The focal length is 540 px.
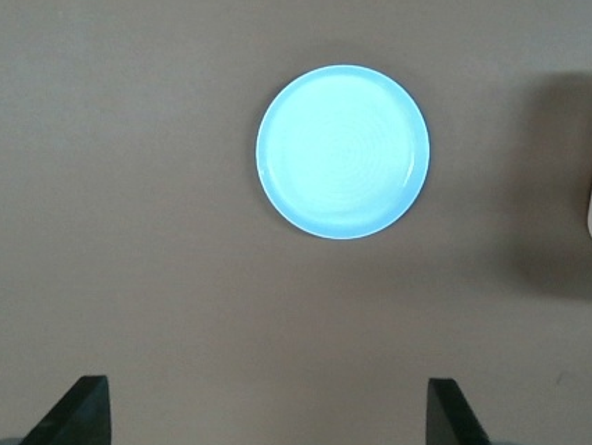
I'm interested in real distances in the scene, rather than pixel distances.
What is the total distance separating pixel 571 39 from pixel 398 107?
208 mm

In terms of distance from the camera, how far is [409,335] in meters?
0.63

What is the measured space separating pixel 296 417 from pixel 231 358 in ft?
0.35

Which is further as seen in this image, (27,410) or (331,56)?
(27,410)

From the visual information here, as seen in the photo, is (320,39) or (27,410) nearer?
(320,39)

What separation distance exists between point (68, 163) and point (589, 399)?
66.6cm

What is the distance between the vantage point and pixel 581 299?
62.6 centimetres

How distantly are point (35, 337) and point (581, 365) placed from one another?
639mm

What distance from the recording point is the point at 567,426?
651 millimetres

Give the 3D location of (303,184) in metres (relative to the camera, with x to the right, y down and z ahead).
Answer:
(0.008, -0.042, 0.594)

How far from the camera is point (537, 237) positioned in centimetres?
61.3

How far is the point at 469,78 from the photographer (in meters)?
0.58

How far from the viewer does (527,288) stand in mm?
622

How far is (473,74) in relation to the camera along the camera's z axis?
582mm

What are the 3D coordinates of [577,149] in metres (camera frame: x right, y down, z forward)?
(0.317, -0.082, 0.598)

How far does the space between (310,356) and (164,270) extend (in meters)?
0.20

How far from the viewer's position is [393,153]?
588 mm

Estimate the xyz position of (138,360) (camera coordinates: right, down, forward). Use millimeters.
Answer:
(-182, 159, 627)

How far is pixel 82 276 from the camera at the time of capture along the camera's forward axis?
60.9 centimetres

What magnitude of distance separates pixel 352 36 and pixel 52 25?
0.32m

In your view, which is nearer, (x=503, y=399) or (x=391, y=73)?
(x=391, y=73)
